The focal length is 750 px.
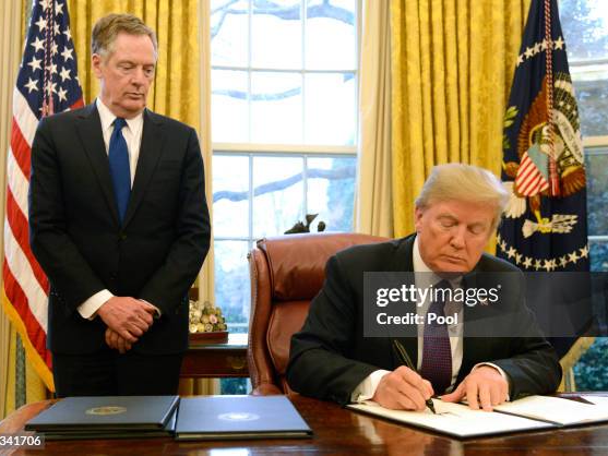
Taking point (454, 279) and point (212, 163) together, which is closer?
point (454, 279)

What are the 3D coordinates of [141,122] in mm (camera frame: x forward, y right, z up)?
(2365, -514, 333)

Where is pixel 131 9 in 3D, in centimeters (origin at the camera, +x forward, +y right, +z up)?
(385, -89, 113)

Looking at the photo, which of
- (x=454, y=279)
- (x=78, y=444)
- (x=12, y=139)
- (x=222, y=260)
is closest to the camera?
(x=78, y=444)

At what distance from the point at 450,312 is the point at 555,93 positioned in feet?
8.07

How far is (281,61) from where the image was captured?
440 centimetres

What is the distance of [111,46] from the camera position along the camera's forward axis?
226cm

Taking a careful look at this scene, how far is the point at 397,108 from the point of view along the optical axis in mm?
4059

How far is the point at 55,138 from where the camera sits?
225 centimetres

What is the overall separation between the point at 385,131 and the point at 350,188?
42 centimetres

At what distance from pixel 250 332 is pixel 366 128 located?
199 cm

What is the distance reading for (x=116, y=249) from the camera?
7.19 feet

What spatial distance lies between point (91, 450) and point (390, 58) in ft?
11.2

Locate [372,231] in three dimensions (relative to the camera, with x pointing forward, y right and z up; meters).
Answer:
(4.11, 0.38, -0.02)

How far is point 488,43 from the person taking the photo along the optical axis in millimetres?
4153

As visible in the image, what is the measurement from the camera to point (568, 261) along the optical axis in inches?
151

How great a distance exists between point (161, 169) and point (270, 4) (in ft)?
7.89

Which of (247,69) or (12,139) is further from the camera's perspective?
(247,69)

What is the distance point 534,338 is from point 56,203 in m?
1.39

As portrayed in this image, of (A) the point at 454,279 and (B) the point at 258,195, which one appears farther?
(B) the point at 258,195

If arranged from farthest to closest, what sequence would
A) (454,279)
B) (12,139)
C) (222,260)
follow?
1. (222,260)
2. (12,139)
3. (454,279)

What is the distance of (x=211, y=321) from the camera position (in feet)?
11.5

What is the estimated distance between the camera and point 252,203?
14.2 feet
